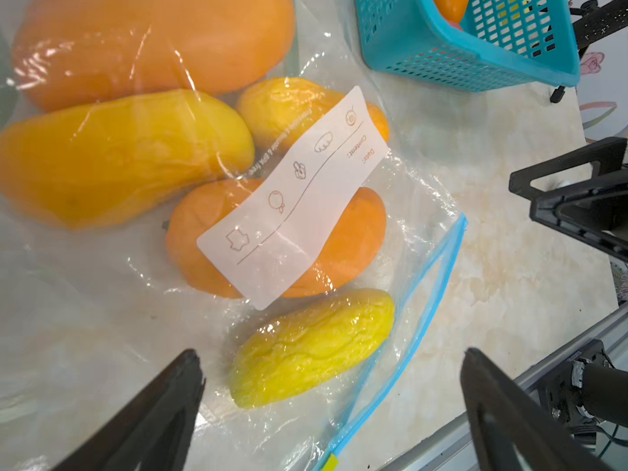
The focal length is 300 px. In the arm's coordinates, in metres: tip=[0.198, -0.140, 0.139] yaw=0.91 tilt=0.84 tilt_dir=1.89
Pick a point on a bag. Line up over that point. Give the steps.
Bag: at (124, 73)
Going straight down, the gripper lands at: (230, 311)
Gap right in the picture: about -0.071 m
Gap up in the picture: about 0.114 m
Picture right, in the arm's axes = (cos(yaw), sin(yaw)) = (cos(0.91), sin(0.91)) = (0.614, 0.790)
Picture up, in the arm's axes = (-sin(yaw), cos(yaw)) = (-0.790, 0.614)
Move = gap right * picture right + gap up * picture up = -0.071 * (0.614, 0.790) + 0.114 * (-0.790, 0.614) = (-0.134, 0.014) m
Target = tip + move = (0.198, -0.140) + (-0.134, 0.014) = (0.064, -0.126) m
Length of the move = sqrt((-0.134)^2 + 0.014^2) = 0.135 m
Lined up to begin with (within 0.02 m)? 0.135 >= 0.02, so no
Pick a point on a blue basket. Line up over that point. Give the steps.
Blue basket: at (397, 19)
Going straight down, the gripper lands at: (230, 311)
Gap right in the picture: about 0.102 m
Gap up in the picture: about 0.210 m
Picture right, in the arm's axes = (cos(yaw), sin(yaw)) = (cos(0.91), sin(0.91)) = (0.614, 0.790)
Picture up, in the arm's axes = (-sin(yaw), cos(yaw)) = (-0.790, 0.614)
Move = gap right * picture right + gap up * picture up = 0.102 * (0.614, 0.790) + 0.210 * (-0.790, 0.614) = (-0.103, 0.210) m
Target = tip + move = (0.198, -0.140) + (-0.103, 0.210) = (0.095, 0.070) m
Length of the move = sqrt((-0.103)^2 + 0.210^2) = 0.234 m
Lined up to begin with (within 0.02 m)? 0.234 >= 0.02, so no
